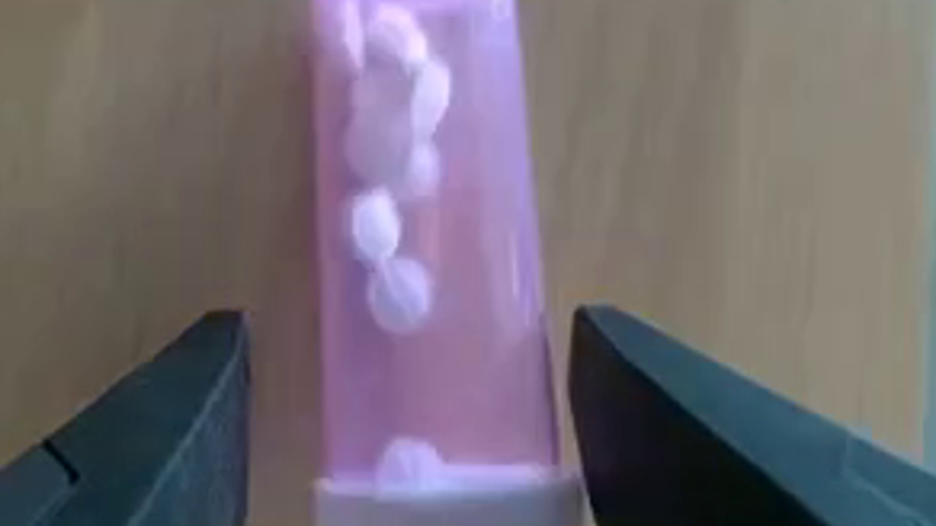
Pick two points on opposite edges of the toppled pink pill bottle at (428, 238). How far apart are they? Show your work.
Physical span: about 2.5 cm
Opposite edges: (318, 241), (540, 235)
Span in pixels = sqrt((540 - 318)^2 + (241 - 235)^2) = 222 px
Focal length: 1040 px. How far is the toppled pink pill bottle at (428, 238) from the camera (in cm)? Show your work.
Distance from the camera = focal length * physical span / span in pixels = 1040 * 2.5 / 222 = 11.7 cm
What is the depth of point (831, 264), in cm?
13.6
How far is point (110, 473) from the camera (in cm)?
6.9
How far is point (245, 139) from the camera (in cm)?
12.0
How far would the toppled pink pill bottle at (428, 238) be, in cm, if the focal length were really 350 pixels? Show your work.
Distance from the camera = focal length * physical span / span in pixels = 350 * 2.5 / 222 = 3.9 cm
